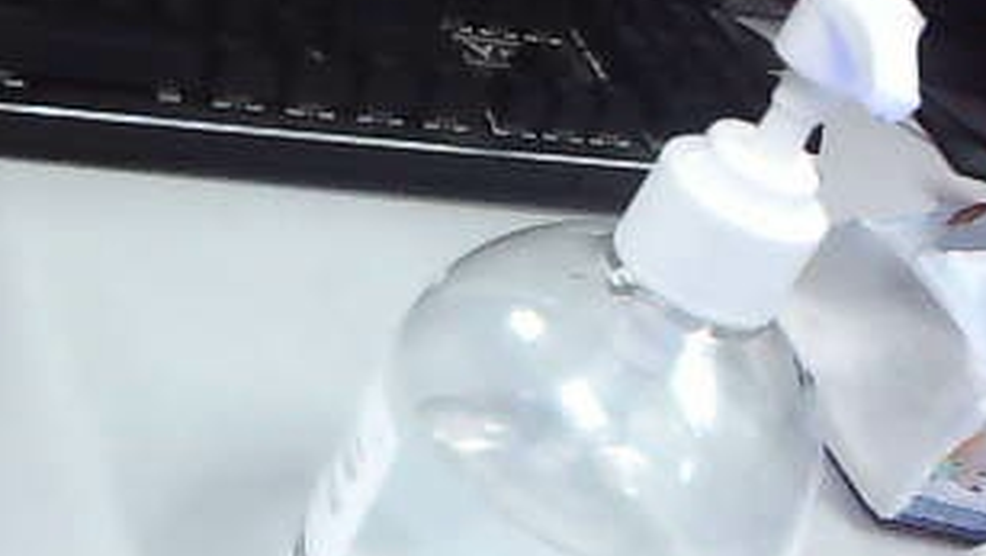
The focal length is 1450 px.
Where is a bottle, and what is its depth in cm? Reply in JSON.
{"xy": [557, 512], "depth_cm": 23.9}
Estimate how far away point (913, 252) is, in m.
0.410
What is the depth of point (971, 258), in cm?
40.6
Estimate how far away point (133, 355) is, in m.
0.354
